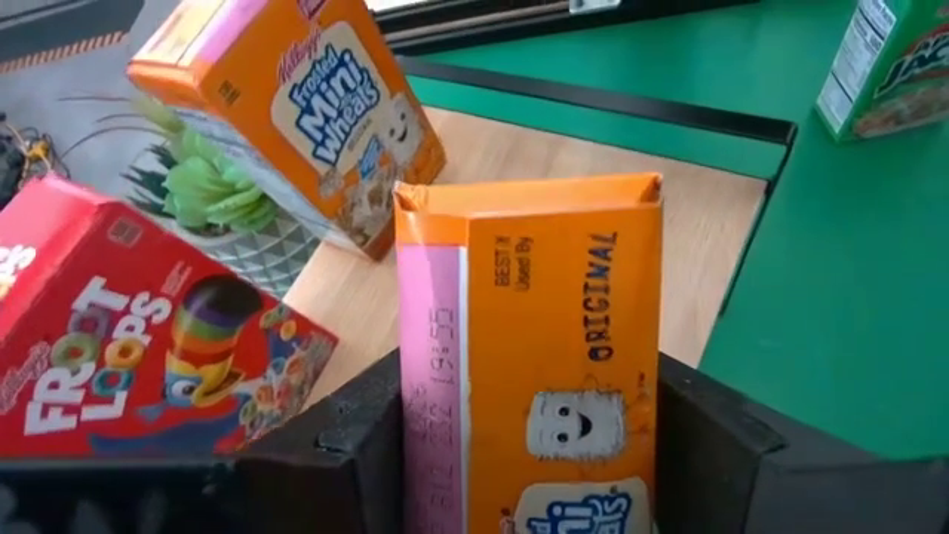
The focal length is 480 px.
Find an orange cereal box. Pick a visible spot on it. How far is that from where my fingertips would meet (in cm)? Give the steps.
Where the fingertips would meet: pixel (523, 355), depth ≈ 11.0 cm
Orange cereal box: pixel (527, 356), depth ≈ 6.8 cm
Ahead = object depth - fingertip depth = 6.8 - 11.0 = -4.2 cm
Right of the fingertips ≈ -0.3 cm
Down from the fingertips ≈ -0.7 cm
Total distance = √(ahead² + right² + down²) = √((-4.2)² + (-0.3)² + (-0.7)²) = 4.3 cm
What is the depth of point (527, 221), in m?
0.07
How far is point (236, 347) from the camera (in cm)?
17.9
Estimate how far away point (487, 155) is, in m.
0.26
